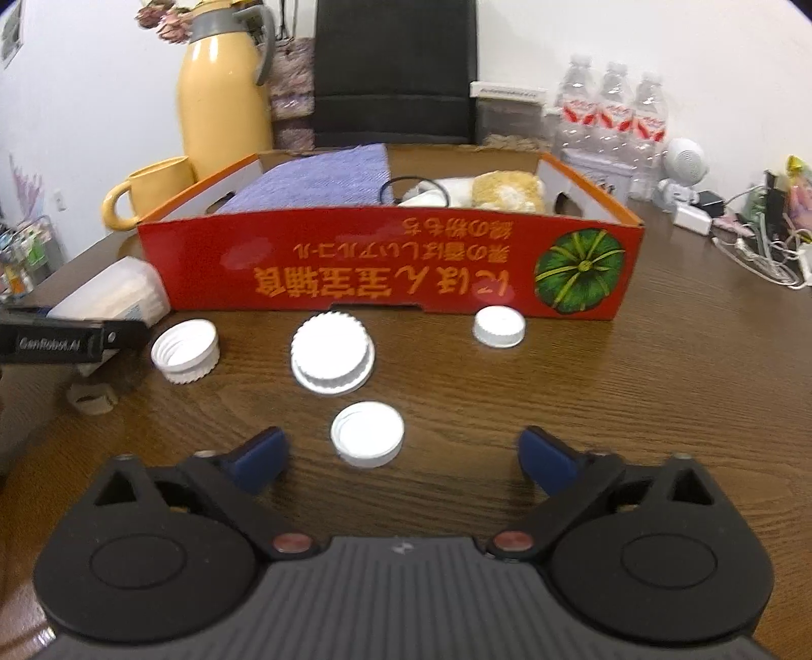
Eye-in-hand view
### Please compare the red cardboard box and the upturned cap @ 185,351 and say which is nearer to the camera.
The upturned cap

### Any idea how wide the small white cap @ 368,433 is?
0.031 m

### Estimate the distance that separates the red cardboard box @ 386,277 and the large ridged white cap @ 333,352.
0.064 m

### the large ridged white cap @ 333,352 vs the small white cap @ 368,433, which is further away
The large ridged white cap

